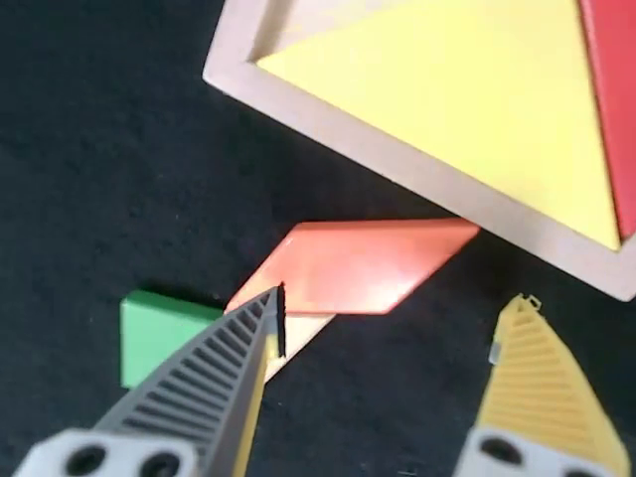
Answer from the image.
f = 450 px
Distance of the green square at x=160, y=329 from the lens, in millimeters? 143 mm.
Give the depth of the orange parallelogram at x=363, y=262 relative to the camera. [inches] 4.9 in.
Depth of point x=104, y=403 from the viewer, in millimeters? 169 mm.
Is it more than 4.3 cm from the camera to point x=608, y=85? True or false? True.
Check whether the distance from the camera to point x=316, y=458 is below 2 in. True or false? False.
